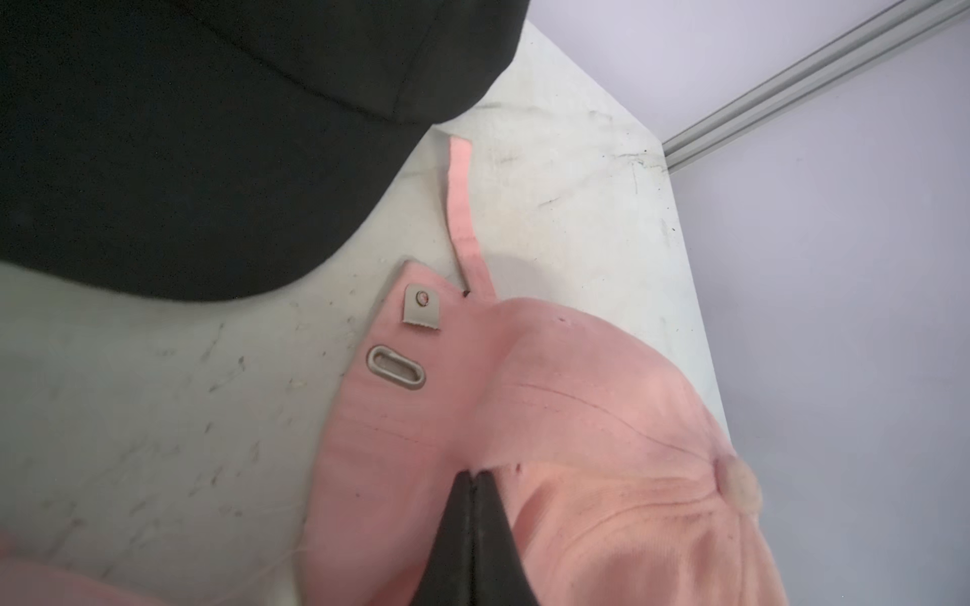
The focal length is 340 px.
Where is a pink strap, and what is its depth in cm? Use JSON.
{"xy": [459, 150], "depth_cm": 19.5}
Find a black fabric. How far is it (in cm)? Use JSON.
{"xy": [197, 167], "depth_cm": 10.2}
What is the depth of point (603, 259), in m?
0.278
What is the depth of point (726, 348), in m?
0.430
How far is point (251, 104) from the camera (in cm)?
11.2
